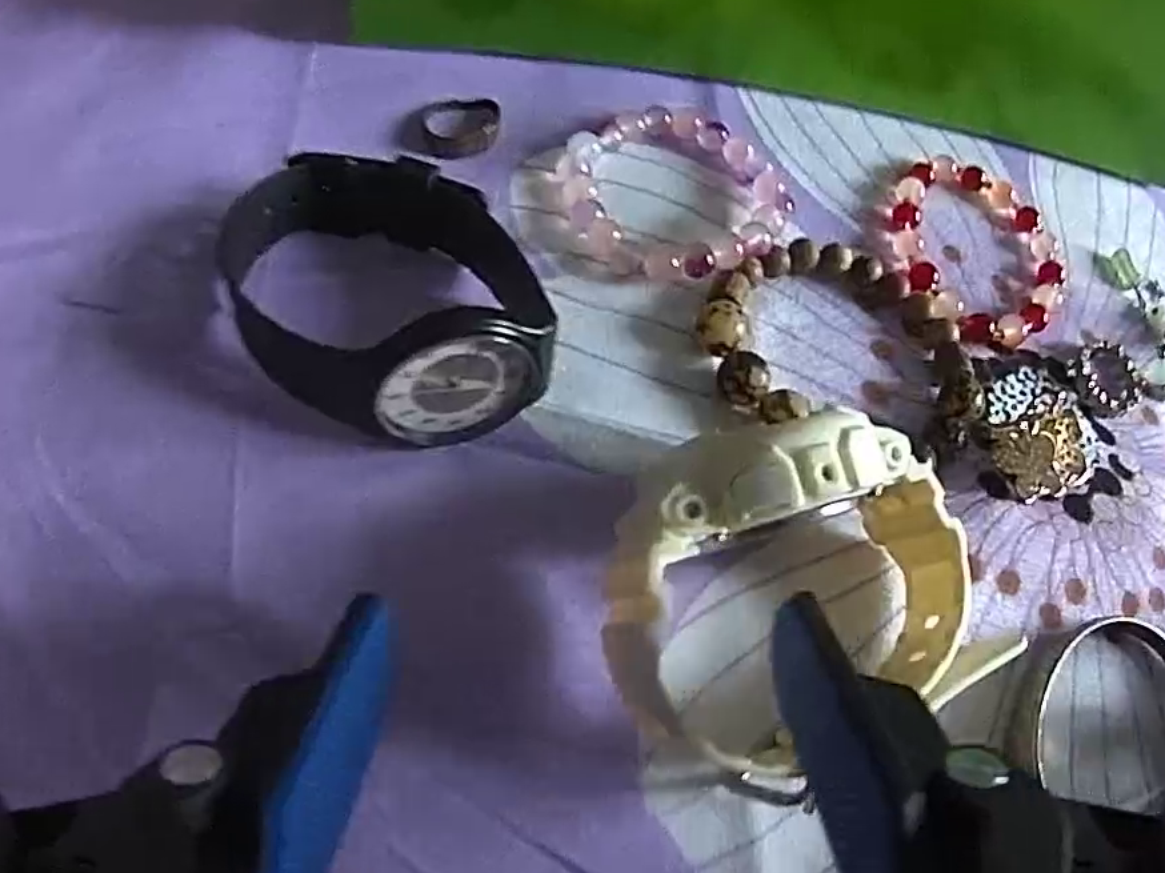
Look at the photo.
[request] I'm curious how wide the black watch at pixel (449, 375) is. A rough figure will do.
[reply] 0.05 metres
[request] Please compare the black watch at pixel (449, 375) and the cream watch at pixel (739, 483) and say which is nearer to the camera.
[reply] The cream watch
